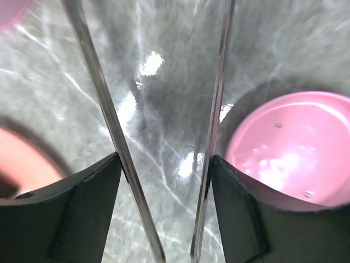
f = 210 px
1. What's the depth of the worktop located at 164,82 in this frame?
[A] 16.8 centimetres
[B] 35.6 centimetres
[A]
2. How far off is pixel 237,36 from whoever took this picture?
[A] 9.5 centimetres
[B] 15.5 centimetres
[B]
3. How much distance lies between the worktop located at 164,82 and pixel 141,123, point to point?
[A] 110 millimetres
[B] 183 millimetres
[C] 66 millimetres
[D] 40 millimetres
[D]
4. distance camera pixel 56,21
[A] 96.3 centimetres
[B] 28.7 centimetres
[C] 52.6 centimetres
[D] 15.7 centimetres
[D]
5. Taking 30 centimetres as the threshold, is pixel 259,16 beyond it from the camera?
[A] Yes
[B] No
[B]
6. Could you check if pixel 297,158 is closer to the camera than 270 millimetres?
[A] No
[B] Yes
[B]
